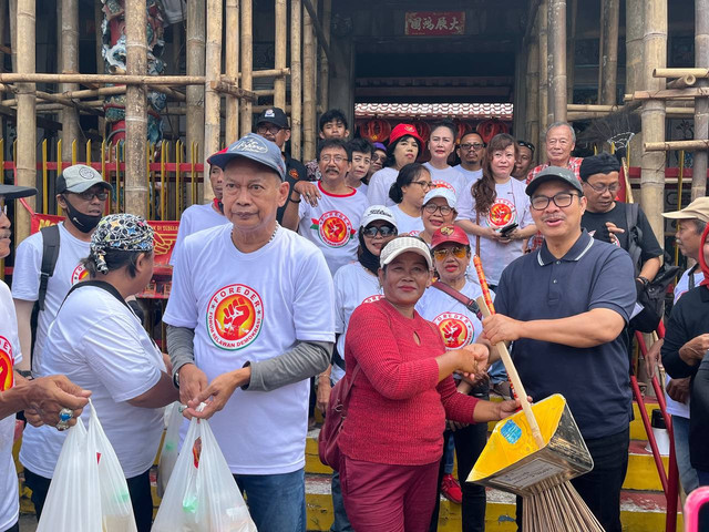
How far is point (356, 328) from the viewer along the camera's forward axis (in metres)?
2.59

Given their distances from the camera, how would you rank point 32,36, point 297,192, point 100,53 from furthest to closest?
point 100,53, point 32,36, point 297,192

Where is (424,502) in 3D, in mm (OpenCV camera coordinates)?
(280, 941, 2676)

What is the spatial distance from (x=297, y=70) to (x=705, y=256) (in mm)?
5031

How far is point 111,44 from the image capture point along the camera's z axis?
732 centimetres

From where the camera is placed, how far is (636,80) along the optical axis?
548 cm

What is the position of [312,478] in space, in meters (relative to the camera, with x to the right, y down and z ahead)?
(-0.26, 1.34, 4.23)

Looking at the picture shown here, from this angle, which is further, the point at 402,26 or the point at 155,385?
the point at 402,26

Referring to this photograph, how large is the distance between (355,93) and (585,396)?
8.85 meters

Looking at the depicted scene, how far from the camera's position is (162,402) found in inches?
99.7

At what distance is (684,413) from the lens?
3051 mm

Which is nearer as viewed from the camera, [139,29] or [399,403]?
[399,403]

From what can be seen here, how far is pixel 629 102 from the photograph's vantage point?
5.30 metres

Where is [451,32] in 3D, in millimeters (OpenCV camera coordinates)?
(1393, -3351, 9664)

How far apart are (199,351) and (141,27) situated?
11.7 ft

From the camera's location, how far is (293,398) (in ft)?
8.04

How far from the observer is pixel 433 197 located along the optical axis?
4.04 meters

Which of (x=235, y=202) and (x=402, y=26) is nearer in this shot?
(x=235, y=202)

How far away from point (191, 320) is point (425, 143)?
8.51m

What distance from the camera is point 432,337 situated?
9.01ft

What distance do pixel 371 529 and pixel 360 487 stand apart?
0.54 ft

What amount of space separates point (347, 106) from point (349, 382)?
799cm

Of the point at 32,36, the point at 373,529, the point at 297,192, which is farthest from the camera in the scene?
the point at 32,36
